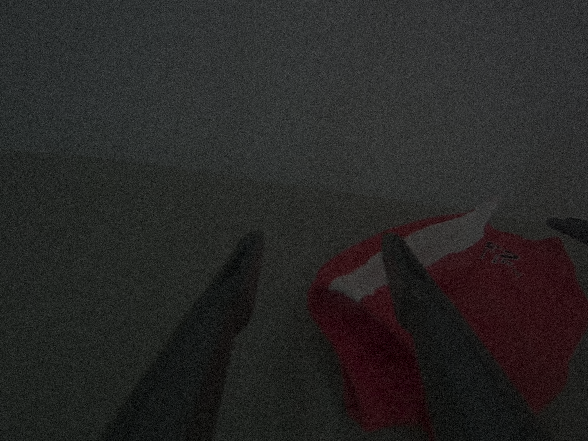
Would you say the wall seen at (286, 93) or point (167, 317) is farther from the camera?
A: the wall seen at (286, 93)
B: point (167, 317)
A
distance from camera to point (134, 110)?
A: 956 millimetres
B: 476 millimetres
B
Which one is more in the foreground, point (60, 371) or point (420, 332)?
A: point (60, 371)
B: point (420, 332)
B
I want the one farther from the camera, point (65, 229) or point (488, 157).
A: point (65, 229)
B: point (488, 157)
B
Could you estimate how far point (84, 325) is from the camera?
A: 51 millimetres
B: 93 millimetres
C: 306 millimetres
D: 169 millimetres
D
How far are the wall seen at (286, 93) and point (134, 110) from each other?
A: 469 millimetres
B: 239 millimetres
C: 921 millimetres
B
